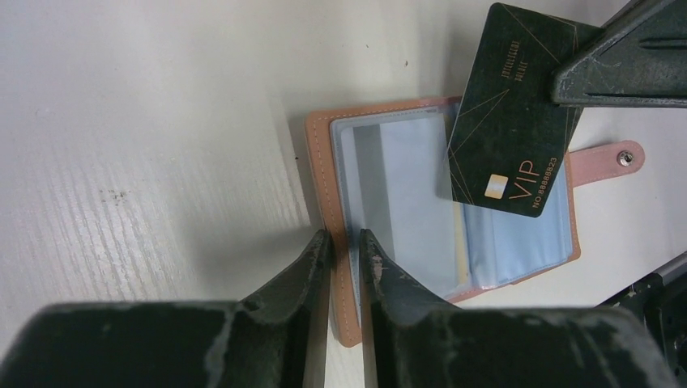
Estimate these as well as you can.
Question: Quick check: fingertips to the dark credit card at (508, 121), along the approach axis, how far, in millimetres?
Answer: About 42 millimetres, forward only.

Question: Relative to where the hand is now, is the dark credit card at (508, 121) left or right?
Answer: It's right for the dark credit card at (508, 121).

